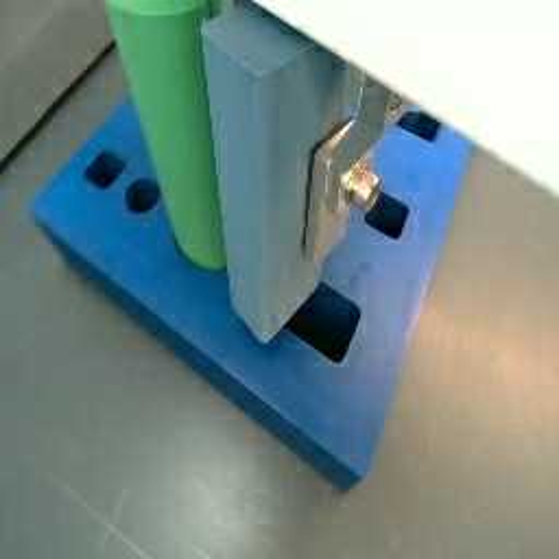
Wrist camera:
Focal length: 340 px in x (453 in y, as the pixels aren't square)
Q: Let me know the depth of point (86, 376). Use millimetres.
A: Roughly 222 mm.
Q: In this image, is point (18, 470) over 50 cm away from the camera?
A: No.
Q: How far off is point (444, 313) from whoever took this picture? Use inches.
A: Roughly 9.4 in.
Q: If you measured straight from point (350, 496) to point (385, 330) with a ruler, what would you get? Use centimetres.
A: Roughly 7.6 cm.
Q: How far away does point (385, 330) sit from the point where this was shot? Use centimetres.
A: Roughly 18.1 cm.
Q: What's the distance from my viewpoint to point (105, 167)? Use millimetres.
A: Roughly 237 mm.
